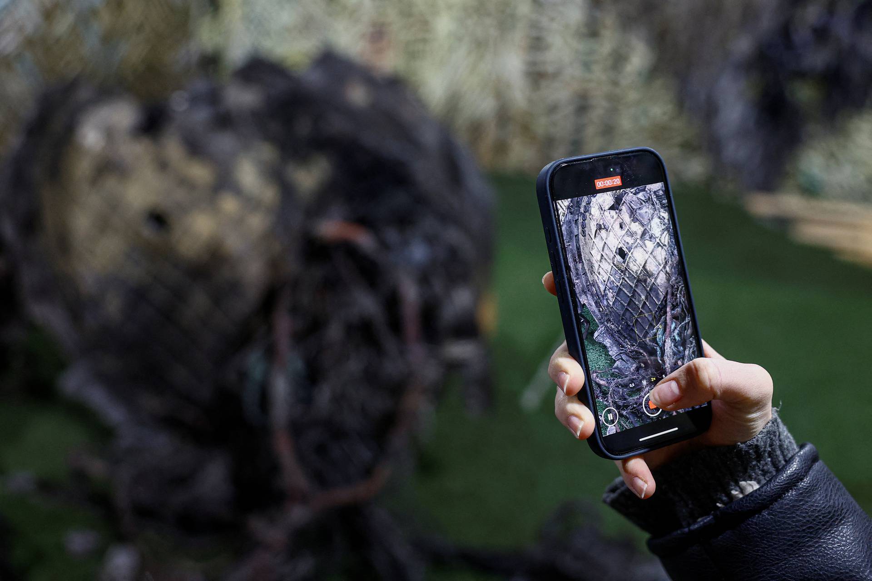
From the lens, the black phone case is about 48.7 centimetres away.
The camera sees the smartphone at a depth of 50.1 centimetres.
The dark knit cuff sits 51.1 centimetres from the camera.
From the viewpoint of this photo, the spot at pixel (665,215) is 52.4 centimetres away.
In this image, the depth of the spot at pixel (700,485) is roughly 51.2 centimetres.
The spot at pixel (745,492) appears at a camera distance of 50.3 centimetres.
The distance between the lens and the spot at pixel (624,338) is 49.9 centimetres.
